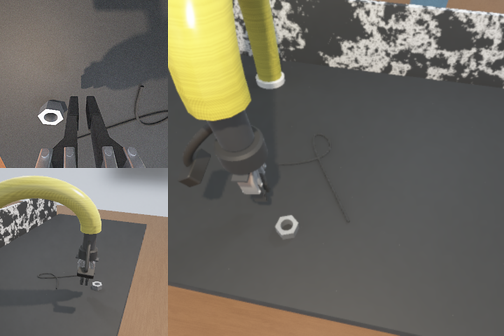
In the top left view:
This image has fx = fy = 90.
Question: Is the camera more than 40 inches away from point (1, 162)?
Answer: Yes

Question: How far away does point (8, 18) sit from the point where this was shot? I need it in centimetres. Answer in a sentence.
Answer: Point (8, 18) has a depth from the camera of 9.4 centimetres.

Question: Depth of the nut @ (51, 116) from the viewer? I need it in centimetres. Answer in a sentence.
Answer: The camera is separated from the nut @ (51, 116) by 17.2 centimetres.

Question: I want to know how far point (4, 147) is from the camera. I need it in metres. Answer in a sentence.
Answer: From the lens, point (4, 147) is about 0.213 metres away.

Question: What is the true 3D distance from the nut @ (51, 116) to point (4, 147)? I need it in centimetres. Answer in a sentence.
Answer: From the nut @ (51, 116) to point (4, 147) it is 16.8 centimetres.

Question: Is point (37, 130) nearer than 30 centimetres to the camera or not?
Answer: Yes

